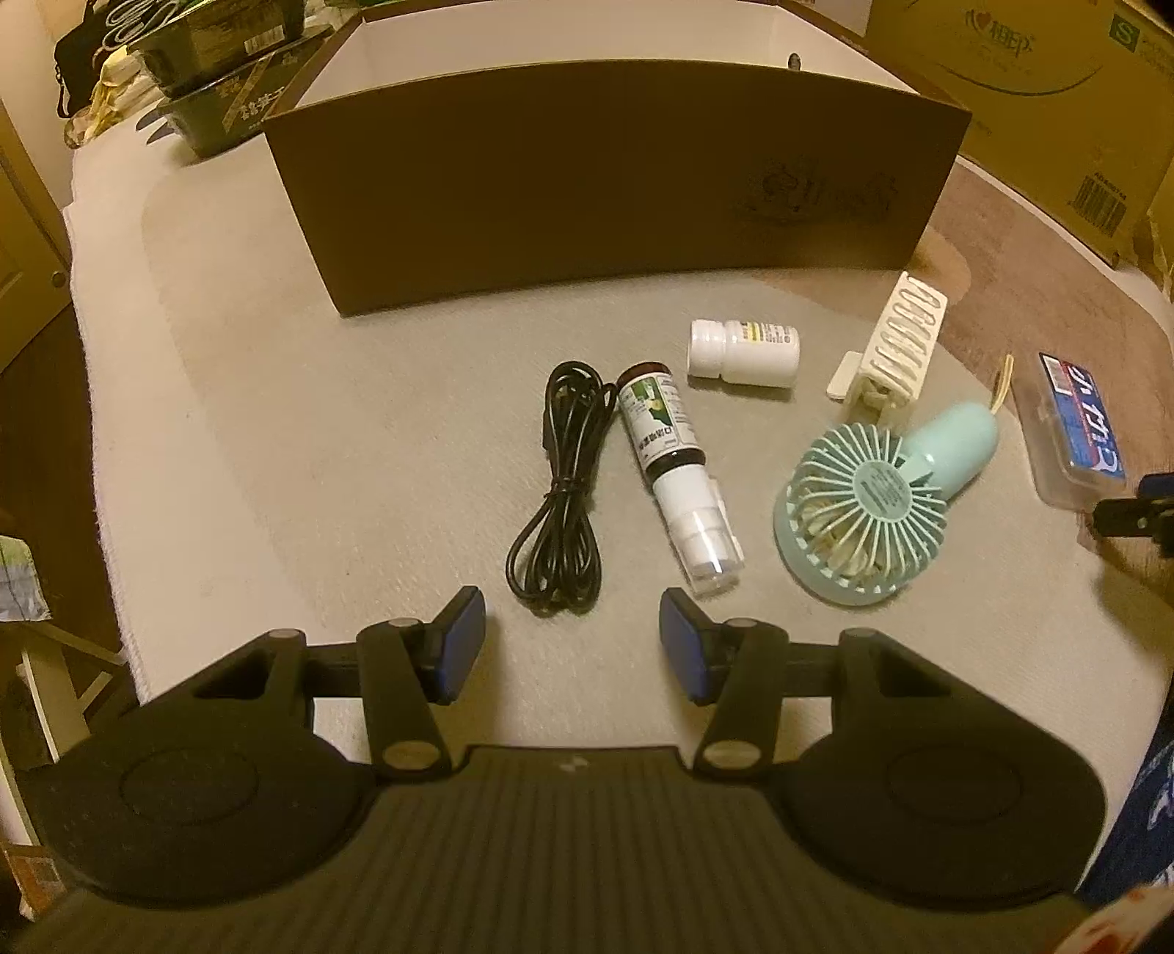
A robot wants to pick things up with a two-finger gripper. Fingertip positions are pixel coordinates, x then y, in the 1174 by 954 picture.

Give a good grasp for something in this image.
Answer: [[517, 473], [748, 493]]

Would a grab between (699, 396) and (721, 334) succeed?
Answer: Yes

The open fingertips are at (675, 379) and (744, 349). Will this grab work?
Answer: No

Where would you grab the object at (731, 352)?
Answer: [[660, 364], [807, 372]]

